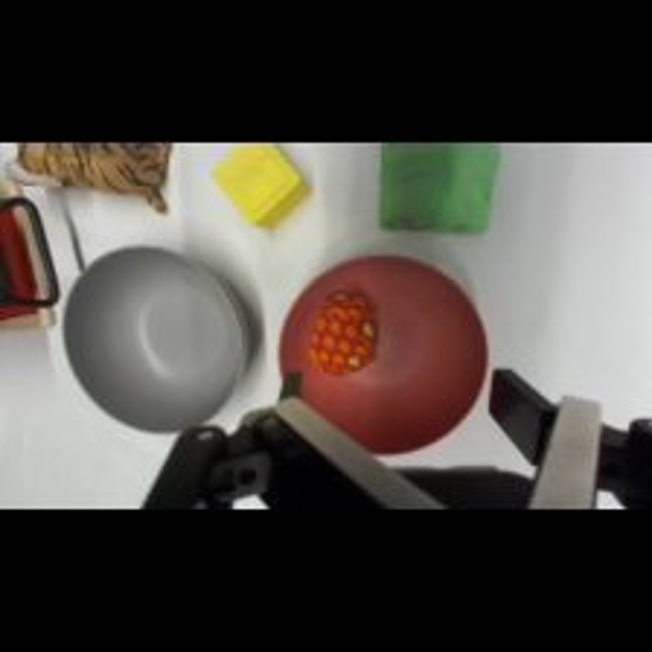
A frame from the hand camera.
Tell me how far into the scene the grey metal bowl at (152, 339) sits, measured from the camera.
14.8 in.

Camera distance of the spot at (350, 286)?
12.8 in.

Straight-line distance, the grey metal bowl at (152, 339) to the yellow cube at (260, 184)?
8.1 in.

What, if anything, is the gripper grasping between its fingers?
Nothing is grasped

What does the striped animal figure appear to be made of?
Soft fabric or plush

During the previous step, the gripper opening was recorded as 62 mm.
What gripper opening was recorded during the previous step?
62 mm

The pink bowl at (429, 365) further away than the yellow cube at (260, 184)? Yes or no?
Yes.

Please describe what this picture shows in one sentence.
A robot gripper is positioned over a white surface that holds two bowls, one of which contains a patterned object, along with several colourful items.

